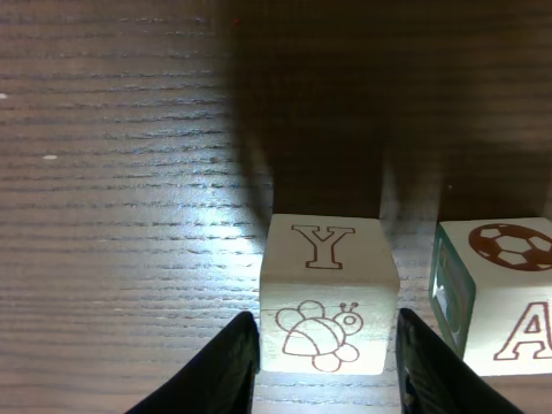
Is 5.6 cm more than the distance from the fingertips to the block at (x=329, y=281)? yep
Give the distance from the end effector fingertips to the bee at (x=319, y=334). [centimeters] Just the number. 1.1
